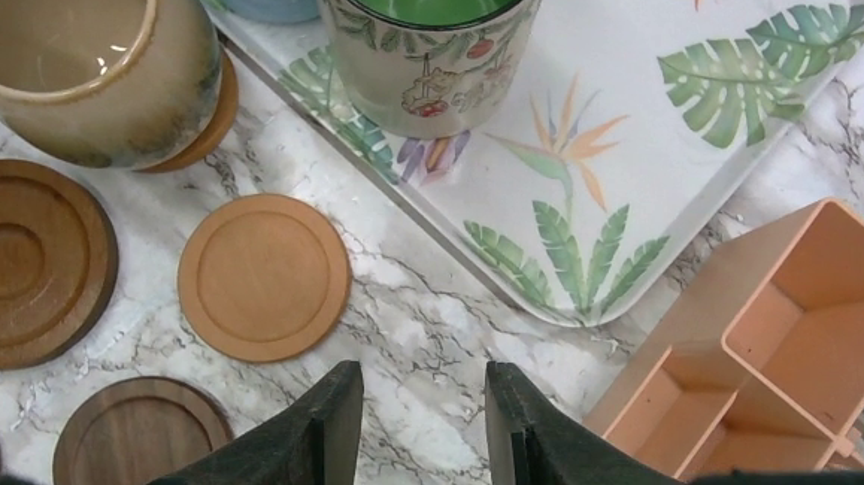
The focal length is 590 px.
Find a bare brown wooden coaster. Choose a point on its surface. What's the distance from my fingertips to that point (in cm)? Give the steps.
Where the fingertips would meet: pixel (423, 372), depth ~ 14.9 cm
Bare brown wooden coaster: pixel (45, 255), depth ~ 30.2 cm
Forward = object depth - fingertip depth = 30.2 - 14.9 = 15.3 cm
Right of the fingertips ~ -20.4 cm
Down from the fingertips ~ -4.1 cm
Straight-line distance = sqrt(forward**2 + right**2 + down**2) = sqrt(15.3**2 + (-20.4)**2 + (-4.1)**2) = 25.8 cm
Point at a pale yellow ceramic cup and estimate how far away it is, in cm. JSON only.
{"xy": [97, 54], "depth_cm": 29.3}
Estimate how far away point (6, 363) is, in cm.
29.2
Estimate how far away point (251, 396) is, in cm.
30.7
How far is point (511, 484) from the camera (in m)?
0.100
